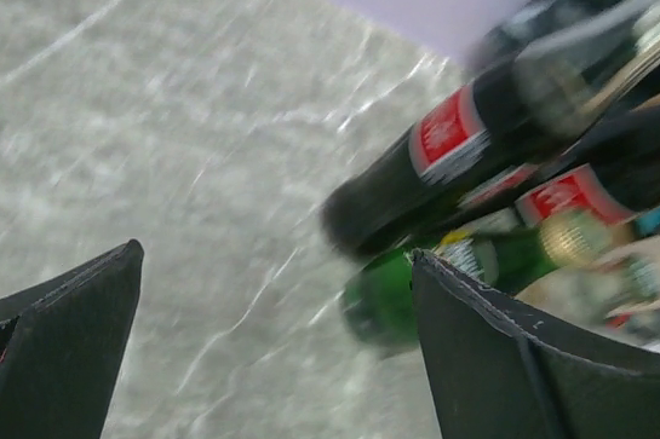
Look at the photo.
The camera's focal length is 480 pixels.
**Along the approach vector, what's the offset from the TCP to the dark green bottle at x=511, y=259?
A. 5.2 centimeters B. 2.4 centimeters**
A

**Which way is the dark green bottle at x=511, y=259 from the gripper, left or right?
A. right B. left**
A

